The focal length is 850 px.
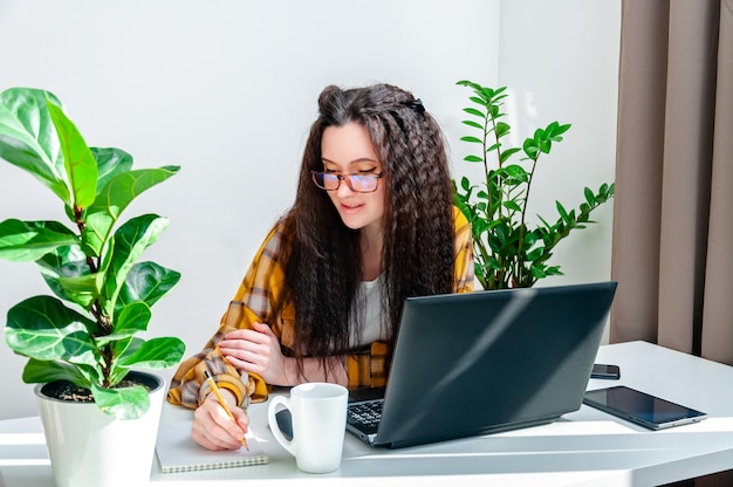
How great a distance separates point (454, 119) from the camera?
10.5ft

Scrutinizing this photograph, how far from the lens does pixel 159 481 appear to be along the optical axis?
3.59 feet

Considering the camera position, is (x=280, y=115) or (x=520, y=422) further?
(x=280, y=115)

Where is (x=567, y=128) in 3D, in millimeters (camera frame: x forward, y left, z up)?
(2355, -553, 318)

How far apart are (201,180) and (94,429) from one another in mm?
1822

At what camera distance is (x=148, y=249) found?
8.81ft

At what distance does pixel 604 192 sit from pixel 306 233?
1.05m

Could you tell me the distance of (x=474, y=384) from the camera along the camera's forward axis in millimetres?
1221

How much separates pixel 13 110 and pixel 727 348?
1518 millimetres

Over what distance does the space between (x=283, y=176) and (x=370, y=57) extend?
524 millimetres

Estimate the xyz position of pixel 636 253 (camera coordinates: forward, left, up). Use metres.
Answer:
(2.09, -0.66, -0.02)

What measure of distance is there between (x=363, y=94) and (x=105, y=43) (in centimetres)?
123

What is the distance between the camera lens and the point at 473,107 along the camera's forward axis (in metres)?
3.19

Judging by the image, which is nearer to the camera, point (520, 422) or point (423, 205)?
point (520, 422)

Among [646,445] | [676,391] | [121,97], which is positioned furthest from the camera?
[121,97]

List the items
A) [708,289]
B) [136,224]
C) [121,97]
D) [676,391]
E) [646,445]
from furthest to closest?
[121,97]
[708,289]
[676,391]
[646,445]
[136,224]

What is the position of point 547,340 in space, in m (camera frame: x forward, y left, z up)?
(1.25, -0.26, -0.14)

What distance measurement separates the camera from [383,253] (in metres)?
1.69

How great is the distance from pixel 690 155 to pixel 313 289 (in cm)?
92

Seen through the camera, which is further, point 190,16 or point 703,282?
point 190,16

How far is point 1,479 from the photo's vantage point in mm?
1098

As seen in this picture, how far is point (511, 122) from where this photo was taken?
303 cm

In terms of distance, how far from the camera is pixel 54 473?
1.03m
